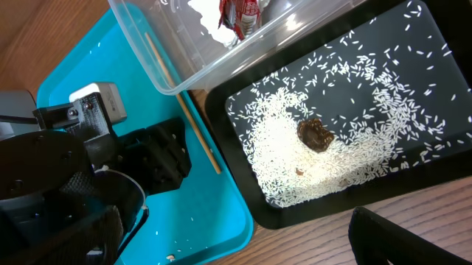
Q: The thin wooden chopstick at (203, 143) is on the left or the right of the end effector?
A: My answer: left.
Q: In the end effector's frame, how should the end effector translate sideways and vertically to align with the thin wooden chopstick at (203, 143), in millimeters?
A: It's 45 millimeters left and 88 millimeters down in the gripper's frame.
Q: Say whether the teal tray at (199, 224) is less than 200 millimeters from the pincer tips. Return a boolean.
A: false
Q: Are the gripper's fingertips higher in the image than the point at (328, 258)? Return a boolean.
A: True.
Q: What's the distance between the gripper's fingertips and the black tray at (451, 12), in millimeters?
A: Something like 291 millimeters.
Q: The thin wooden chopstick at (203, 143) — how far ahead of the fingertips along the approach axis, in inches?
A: Approximately 9.2 inches.
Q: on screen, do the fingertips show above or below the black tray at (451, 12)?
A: In the picture, the fingertips are below the black tray at (451, 12).
